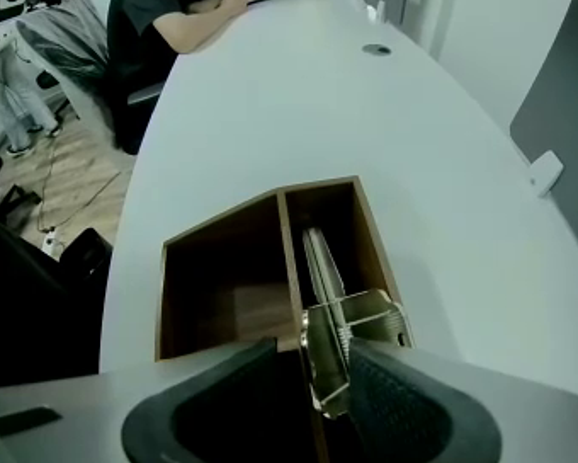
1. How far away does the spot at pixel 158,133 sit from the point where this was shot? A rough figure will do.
0.40 metres
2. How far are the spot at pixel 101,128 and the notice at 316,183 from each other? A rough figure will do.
No notice in this image
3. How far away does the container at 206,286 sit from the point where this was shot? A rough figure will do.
0.26 metres
